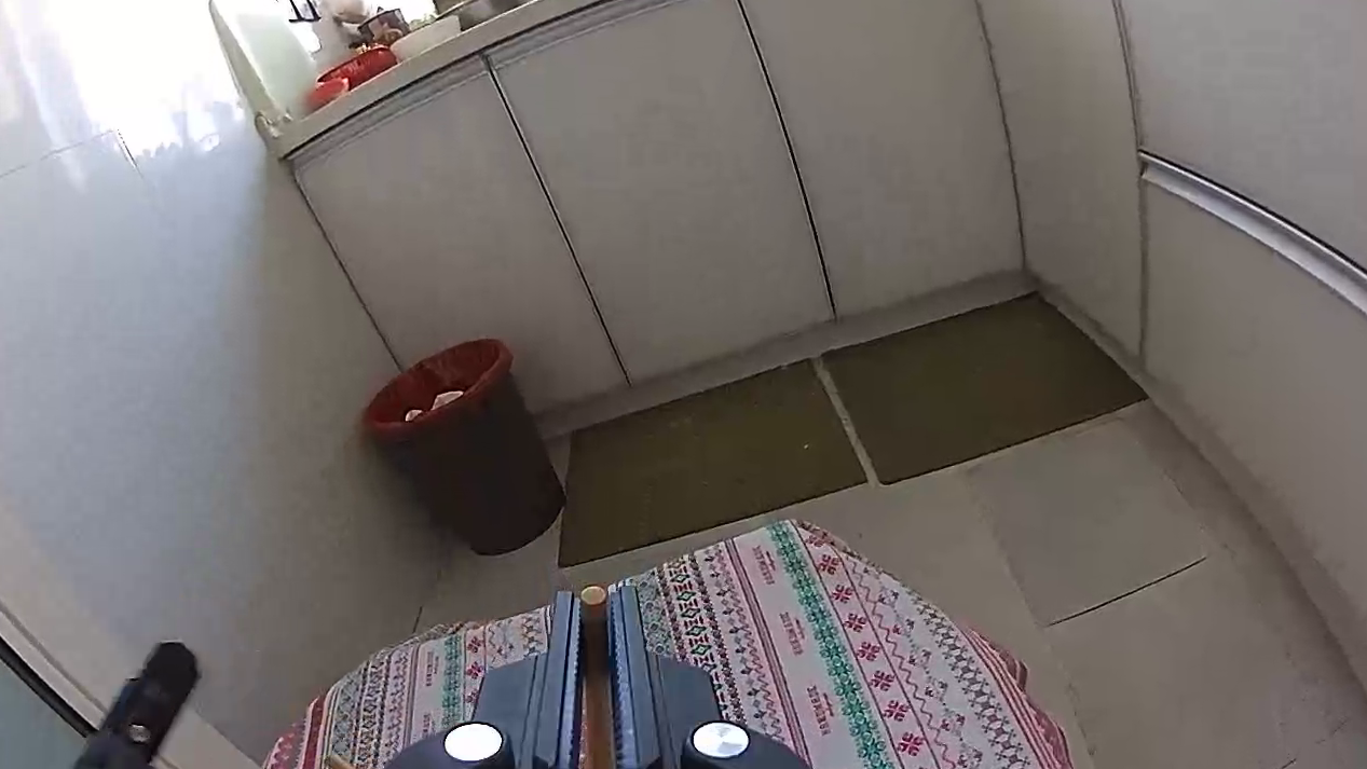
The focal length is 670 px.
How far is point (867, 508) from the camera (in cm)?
87.6
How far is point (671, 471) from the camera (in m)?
1.112
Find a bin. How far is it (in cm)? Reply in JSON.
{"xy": [464, 444], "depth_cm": 98.5}
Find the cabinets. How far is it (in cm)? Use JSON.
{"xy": [664, 169], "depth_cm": 99.1}
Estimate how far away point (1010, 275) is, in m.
1.045
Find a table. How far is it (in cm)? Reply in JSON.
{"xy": [879, 687], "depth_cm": 40.1}
